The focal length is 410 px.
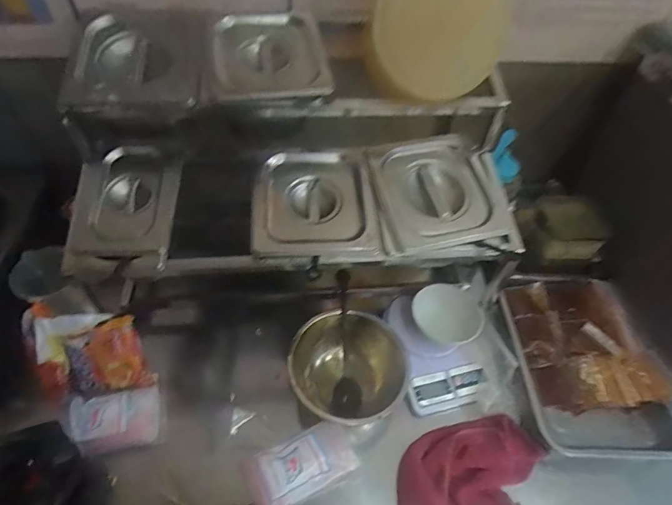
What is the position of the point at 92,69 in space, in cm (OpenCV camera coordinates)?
(-32.4, -24.4, 54.9)

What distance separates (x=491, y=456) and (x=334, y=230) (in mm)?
377

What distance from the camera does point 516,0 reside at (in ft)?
2.09

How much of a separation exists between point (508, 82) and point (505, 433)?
54.5cm

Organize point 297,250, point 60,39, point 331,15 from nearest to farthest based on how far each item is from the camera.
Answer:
1. point 297,250
2. point 60,39
3. point 331,15

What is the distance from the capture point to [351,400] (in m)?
0.60

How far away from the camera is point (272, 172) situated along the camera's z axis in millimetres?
571

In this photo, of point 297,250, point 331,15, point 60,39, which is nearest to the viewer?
point 297,250

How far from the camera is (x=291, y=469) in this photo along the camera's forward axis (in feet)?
1.71

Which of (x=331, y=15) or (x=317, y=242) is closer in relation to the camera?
(x=317, y=242)

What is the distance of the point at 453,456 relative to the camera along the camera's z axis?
558 mm

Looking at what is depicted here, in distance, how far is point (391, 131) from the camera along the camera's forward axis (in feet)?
1.98

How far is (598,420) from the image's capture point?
0.61 m

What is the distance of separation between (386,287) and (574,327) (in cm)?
31.3

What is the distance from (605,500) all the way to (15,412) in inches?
34.58

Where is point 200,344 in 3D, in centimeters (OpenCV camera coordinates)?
(-24.9, 16.9, 75.8)

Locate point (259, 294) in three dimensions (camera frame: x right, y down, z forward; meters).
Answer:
(-0.127, 0.069, 0.685)

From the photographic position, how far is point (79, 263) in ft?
1.60

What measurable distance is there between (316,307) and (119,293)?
31.0 centimetres

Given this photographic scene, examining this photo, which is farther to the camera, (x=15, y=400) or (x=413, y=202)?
(x=15, y=400)

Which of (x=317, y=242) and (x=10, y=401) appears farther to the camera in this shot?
(x=10, y=401)

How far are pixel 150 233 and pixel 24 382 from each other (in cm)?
39.7

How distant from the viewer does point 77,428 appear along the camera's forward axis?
551mm
